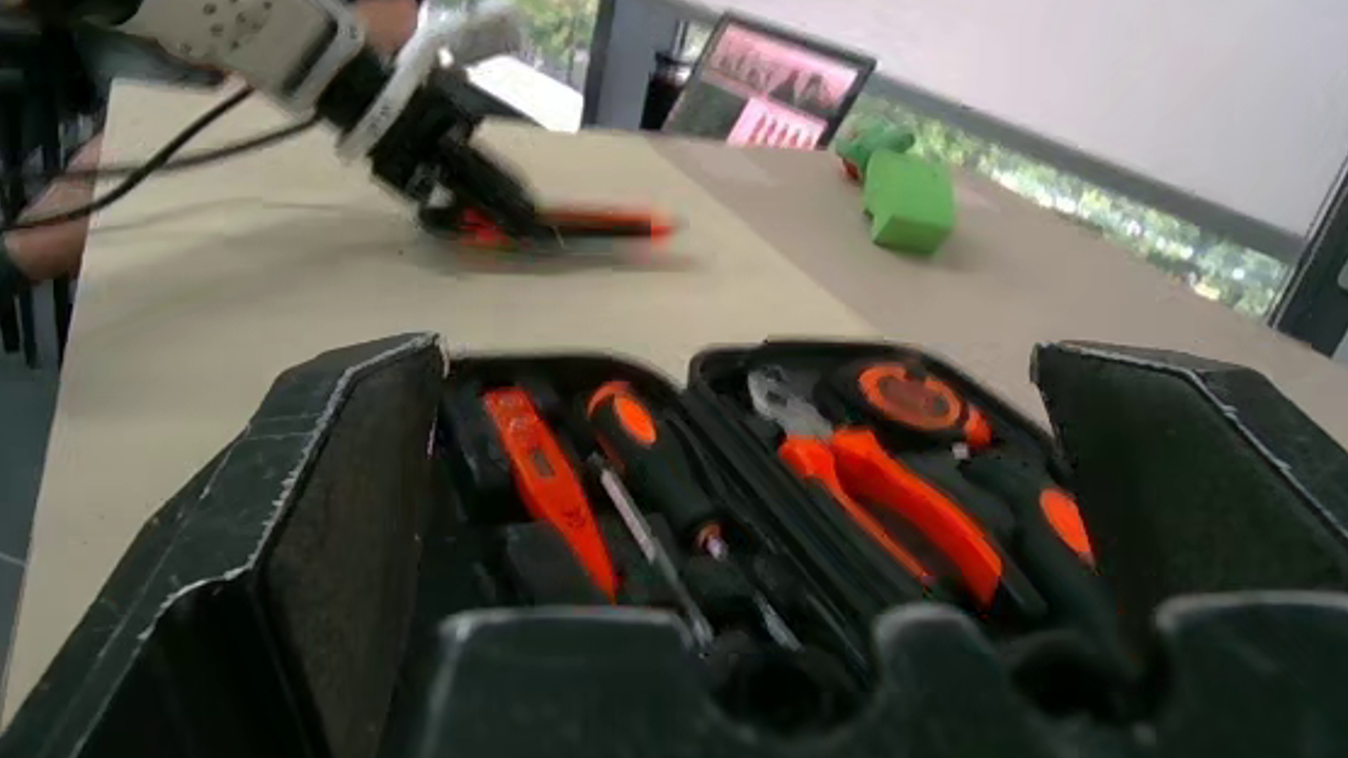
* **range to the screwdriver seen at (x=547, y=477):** 30.6 centimeters
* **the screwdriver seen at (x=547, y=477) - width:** 1.9 centimeters
